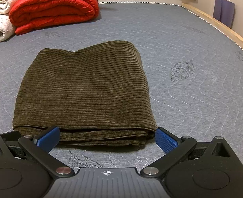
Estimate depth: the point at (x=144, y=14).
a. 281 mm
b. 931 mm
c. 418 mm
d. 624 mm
b
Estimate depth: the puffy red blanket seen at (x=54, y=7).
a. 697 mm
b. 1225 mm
a
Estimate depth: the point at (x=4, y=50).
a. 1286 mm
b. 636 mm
b
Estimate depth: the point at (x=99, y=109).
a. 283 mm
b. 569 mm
a
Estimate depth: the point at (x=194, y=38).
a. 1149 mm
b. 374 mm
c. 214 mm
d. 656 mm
d
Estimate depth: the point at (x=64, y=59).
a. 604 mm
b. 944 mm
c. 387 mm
c
